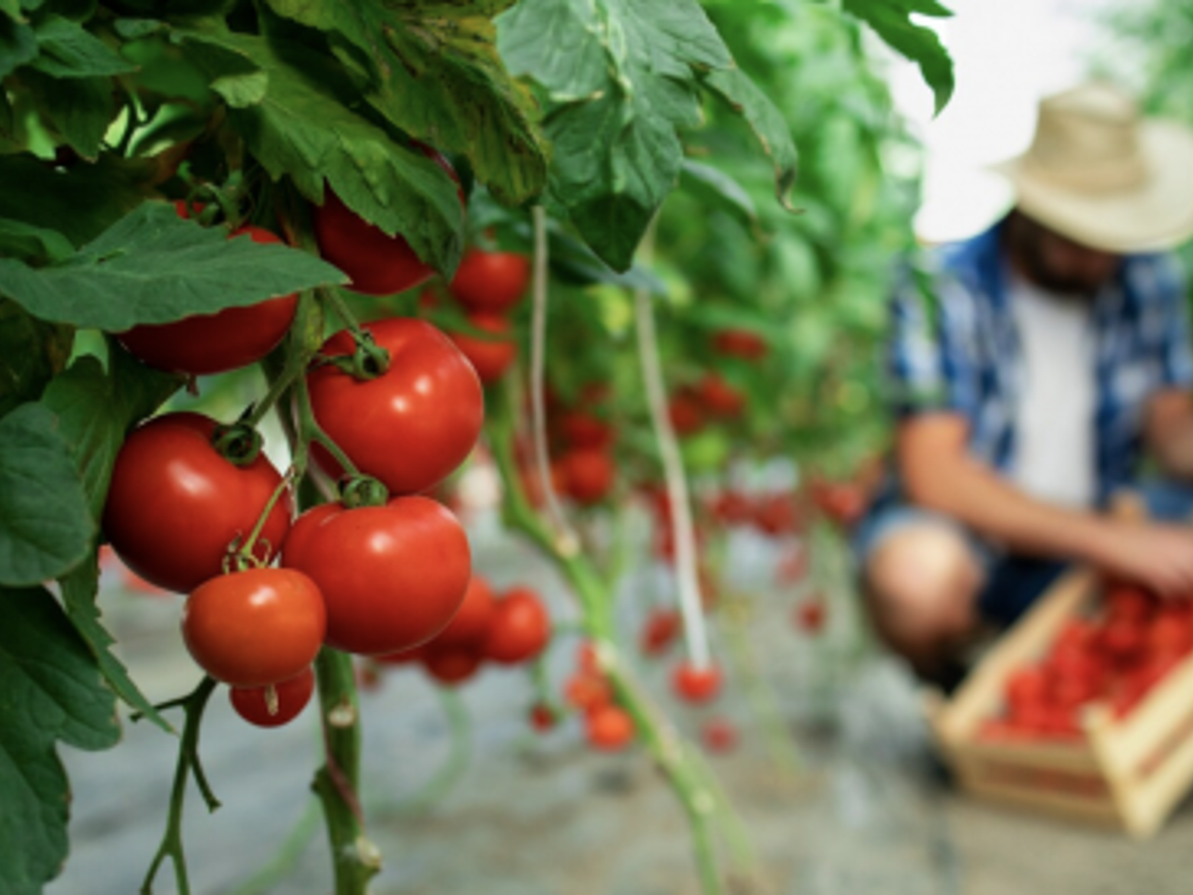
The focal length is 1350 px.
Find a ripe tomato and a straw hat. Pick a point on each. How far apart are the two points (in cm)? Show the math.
Ripe tomato: pixel (184, 501), depth ~ 56.0 cm
Straw hat: pixel (1116, 174), depth ~ 200.6 cm
Offset across the image ~ 88.2 cm
Depth offset = 200.6 - 56.0 = 144.6 cm
Distance = sqrt(offset across the image**2 + depth offset**2) = sqrt(88.2**2 + 144.6**2) = 169.4 cm
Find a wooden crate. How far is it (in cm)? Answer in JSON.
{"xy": [1155, 730], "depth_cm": 152.8}
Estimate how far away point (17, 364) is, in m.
0.57
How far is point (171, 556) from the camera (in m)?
0.57
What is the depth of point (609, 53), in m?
0.54
